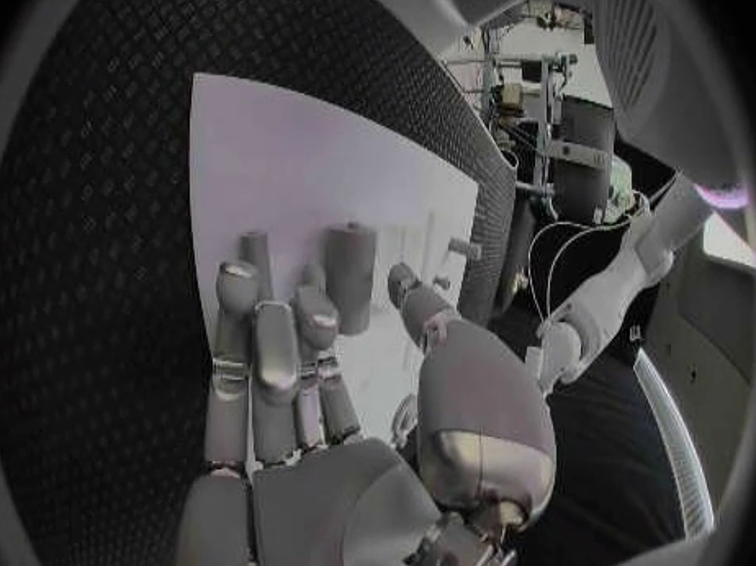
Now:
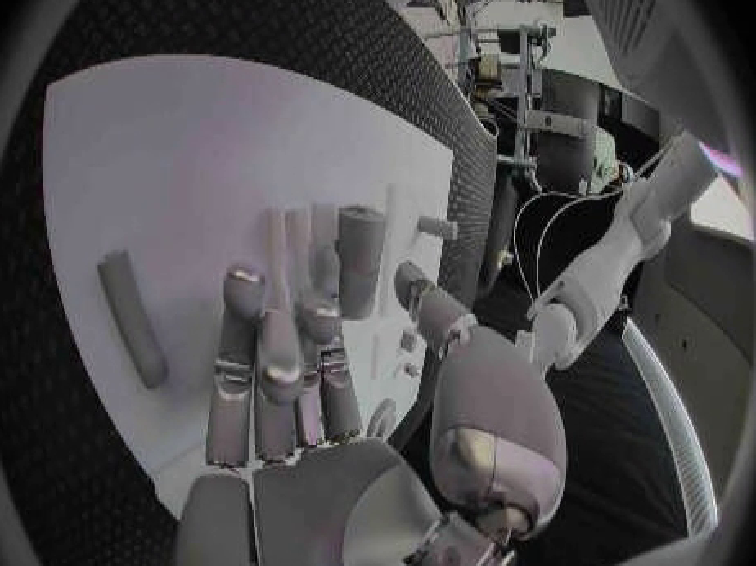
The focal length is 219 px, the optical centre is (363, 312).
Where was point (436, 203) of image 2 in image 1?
[460, 226]
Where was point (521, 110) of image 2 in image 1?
[540, 138]
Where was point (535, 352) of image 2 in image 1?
[544, 368]
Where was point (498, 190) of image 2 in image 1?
[516, 215]
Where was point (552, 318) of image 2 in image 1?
[559, 336]
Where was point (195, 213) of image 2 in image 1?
[302, 215]
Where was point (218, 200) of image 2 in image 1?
[318, 209]
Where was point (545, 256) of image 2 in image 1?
[557, 280]
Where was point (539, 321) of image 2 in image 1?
[547, 339]
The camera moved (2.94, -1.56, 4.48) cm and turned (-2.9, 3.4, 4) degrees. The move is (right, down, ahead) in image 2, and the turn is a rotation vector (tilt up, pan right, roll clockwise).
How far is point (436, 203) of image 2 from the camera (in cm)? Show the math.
Same point in image 1: (460, 226)
Lens distortion: too large to triangulate
Depth ≈ 26.5 cm
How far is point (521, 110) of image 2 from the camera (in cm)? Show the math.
Same point in image 1: (540, 138)
Lens distortion: too large to triangulate
Depth ≈ 74.5 cm
